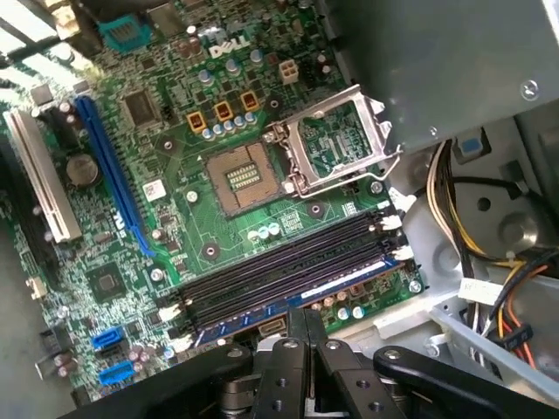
Between the point at (257, 403) and the open processor socket at (240, 179), the nearer to the camera turns out to be the point at (257, 403).
Looking at the point at (431, 267) and the ram at (325, 289), the camera sits closer to the ram at (325, 289).
Measured in 3D, the distance from the ram at (325, 289) to the open processor socket at (240, 179) is 8.9 cm.
The estimated depth of the point at (86, 273) from the camera is 22.6 cm.
In this image, the depth of the point at (546, 108) is roughly 21.6 cm.
In camera coordinates, the point at (87, 64) has a depth of 22.5 cm.
The 3D distance between the point at (431, 267) and the point at (87, 64) comes to 27.2 cm.
